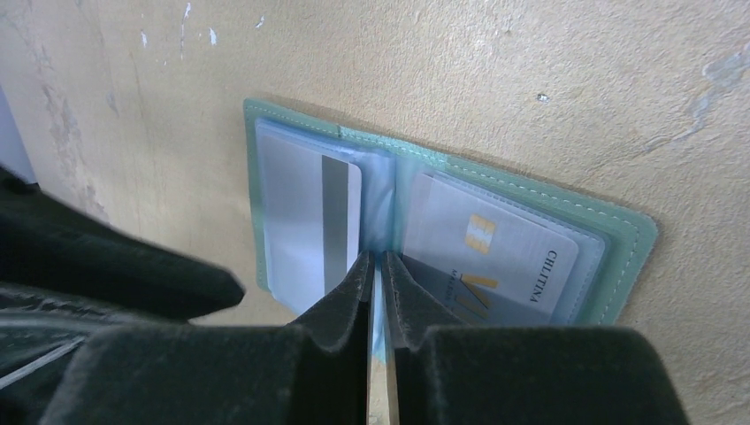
side offset the pale VIP card at pixel (x=495, y=261) - 3.6 cm right
the card holder at pixel (x=498, y=219) fingertip range - 5.4 cm
camera range to the pale VIP card at pixel (x=495, y=261) - 11.5 cm
